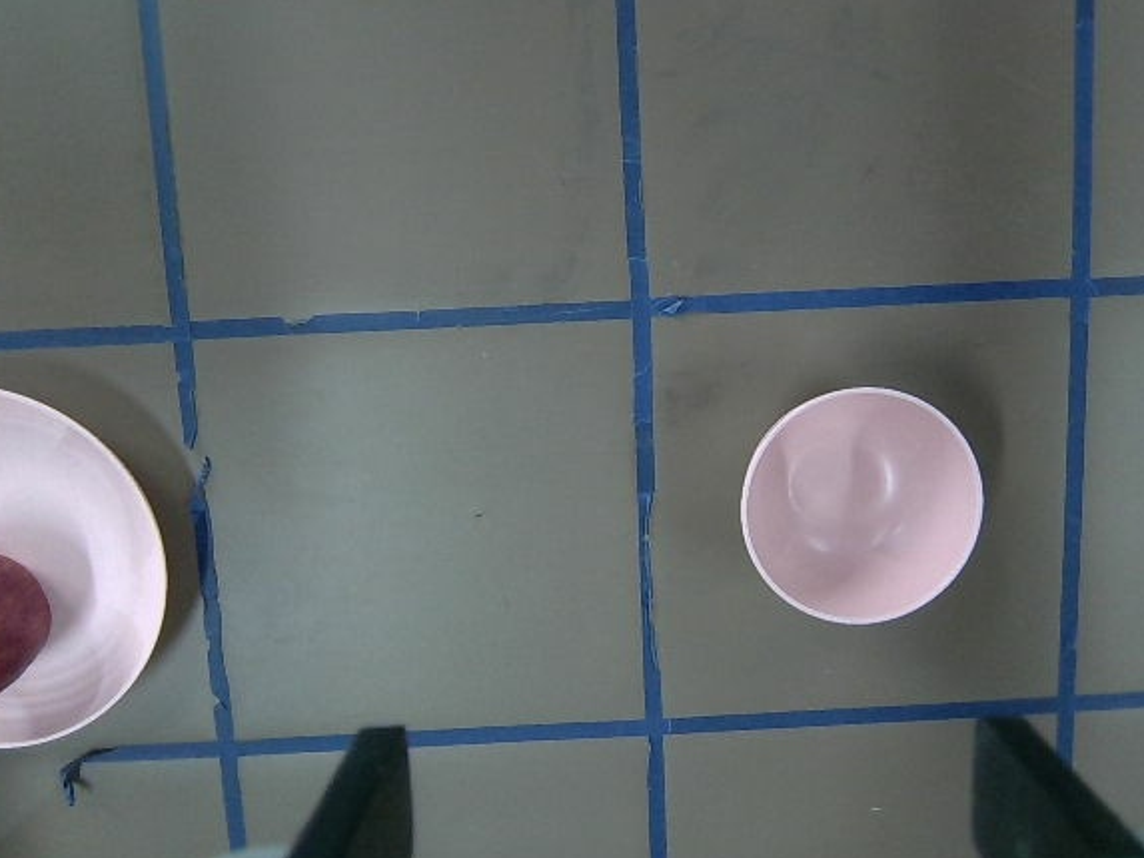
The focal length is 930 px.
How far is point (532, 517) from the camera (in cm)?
50.8
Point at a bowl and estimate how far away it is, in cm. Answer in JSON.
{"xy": [863, 497], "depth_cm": 50.8}
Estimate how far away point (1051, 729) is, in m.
0.532
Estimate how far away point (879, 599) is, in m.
0.474
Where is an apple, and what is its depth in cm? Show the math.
Pixel: (10, 607)
Endpoints: (12, 561), (12, 681)
Span in the image = 681 − 561 = 120 px
Physical span ≈ 6.3 cm
Depth = focal length × physical span ÷ span in the image = 930 × 6.3 ÷ 120 = 48.8 cm
